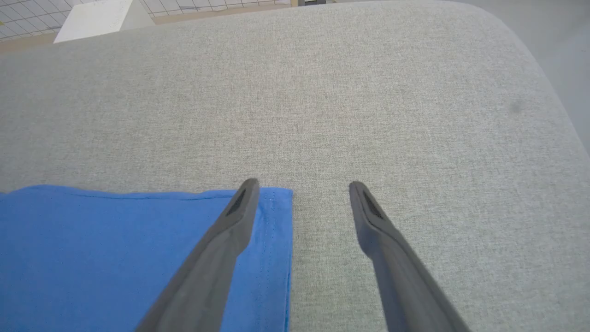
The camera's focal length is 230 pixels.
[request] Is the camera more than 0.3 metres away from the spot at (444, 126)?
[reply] nope
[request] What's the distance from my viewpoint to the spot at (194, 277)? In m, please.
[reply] 0.061 metres
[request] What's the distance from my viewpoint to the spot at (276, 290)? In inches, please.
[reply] 5.6 inches
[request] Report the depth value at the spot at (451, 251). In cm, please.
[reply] 15.0 centimetres
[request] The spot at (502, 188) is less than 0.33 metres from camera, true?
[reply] yep
